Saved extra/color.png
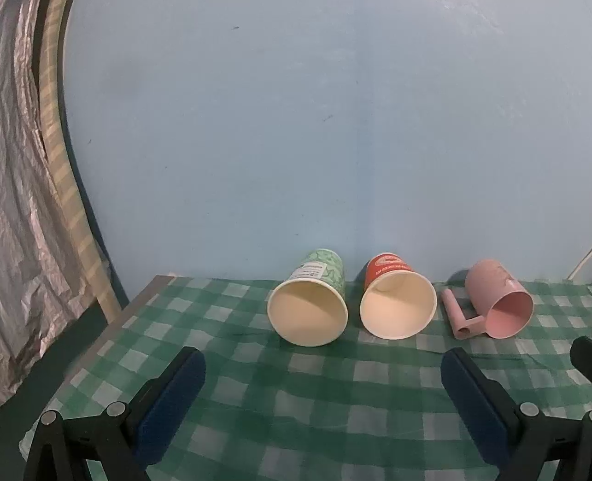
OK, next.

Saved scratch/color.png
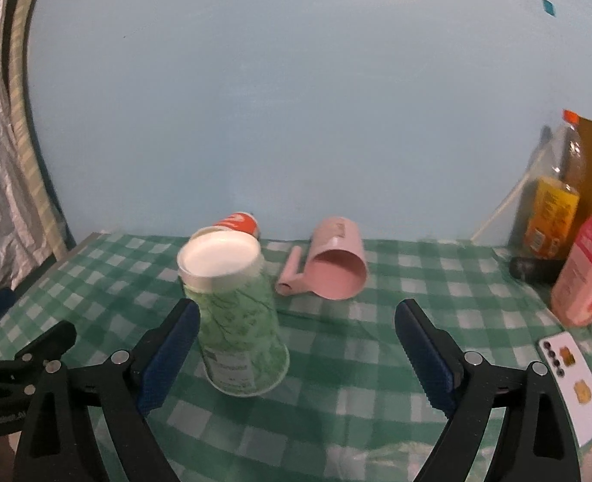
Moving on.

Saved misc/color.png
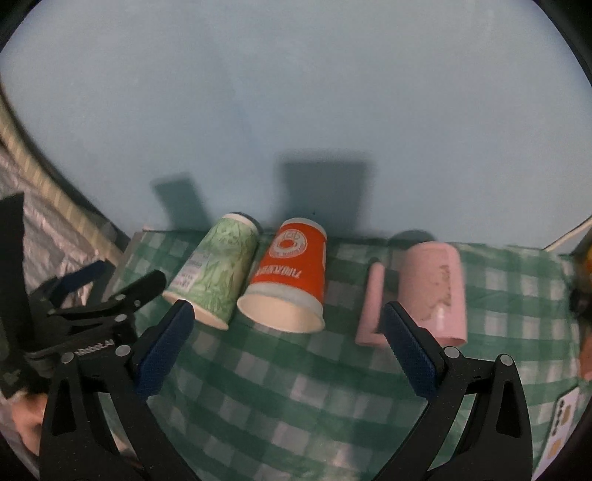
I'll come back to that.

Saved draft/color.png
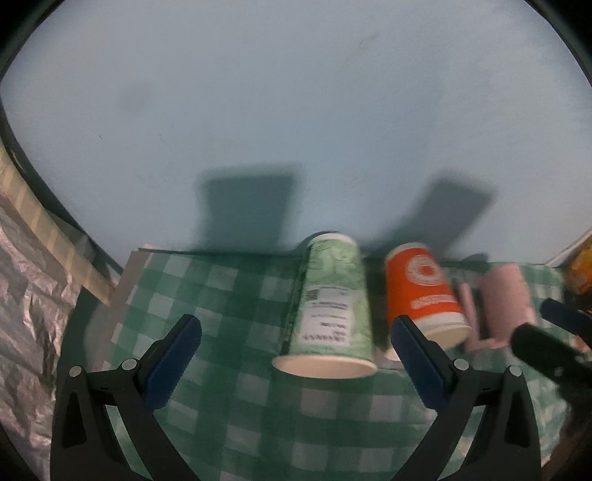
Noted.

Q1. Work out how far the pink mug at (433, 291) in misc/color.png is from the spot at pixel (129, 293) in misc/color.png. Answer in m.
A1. 0.229 m

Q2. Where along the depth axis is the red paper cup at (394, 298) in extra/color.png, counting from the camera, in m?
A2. 0.371 m

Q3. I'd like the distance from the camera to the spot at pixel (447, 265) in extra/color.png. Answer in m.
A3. 0.396 m

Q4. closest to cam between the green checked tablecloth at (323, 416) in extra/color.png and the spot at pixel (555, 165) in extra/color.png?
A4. The green checked tablecloth at (323, 416) in extra/color.png

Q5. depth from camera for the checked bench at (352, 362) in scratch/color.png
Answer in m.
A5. 0.240 m

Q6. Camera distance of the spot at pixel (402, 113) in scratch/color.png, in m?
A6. 0.320 m

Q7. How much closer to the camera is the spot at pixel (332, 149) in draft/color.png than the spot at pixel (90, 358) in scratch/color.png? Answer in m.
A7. 0.052 m

